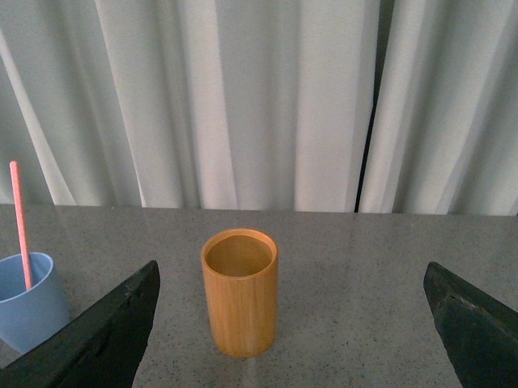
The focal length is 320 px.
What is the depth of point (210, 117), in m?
0.555
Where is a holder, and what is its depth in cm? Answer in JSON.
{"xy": [240, 292], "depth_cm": 30.8}
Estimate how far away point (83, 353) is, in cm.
6.4
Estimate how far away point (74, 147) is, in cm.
60.8
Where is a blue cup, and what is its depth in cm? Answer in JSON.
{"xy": [28, 307], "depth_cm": 33.1}
